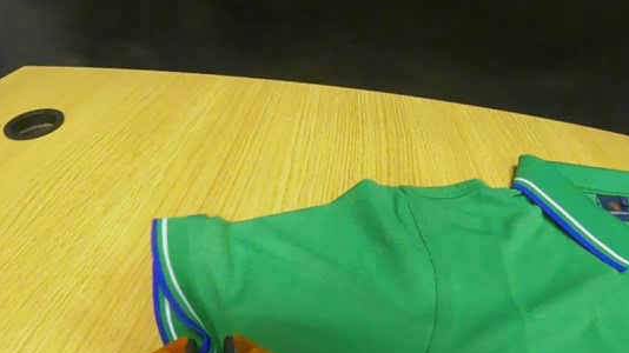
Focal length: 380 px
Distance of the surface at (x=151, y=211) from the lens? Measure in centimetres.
approximately 18.7 centimetres
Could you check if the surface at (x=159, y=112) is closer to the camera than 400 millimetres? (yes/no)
yes
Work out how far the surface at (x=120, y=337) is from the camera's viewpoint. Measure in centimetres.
approximately 12.6 centimetres
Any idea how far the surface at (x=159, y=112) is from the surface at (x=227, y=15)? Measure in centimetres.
approximately 17.2 centimetres
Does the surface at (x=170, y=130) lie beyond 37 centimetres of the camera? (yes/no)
no
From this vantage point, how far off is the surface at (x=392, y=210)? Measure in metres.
approximately 0.212 metres
